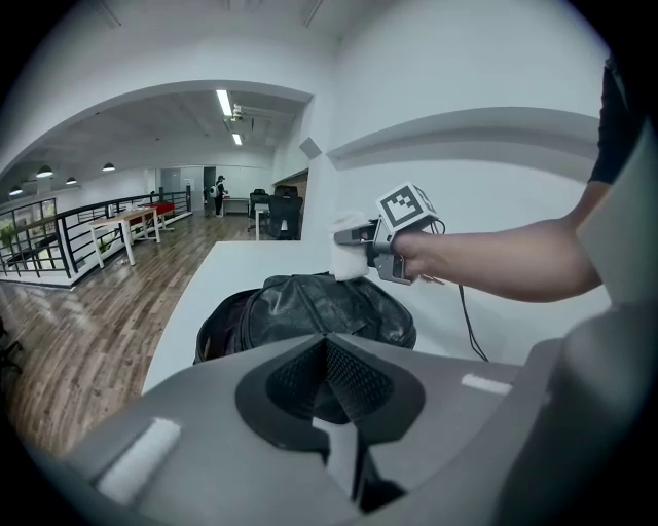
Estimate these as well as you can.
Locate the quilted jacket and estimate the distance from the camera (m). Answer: I don't see the quilted jacket anywhere in the frame.
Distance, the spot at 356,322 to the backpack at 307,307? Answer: Around 0.091 m, point to point.
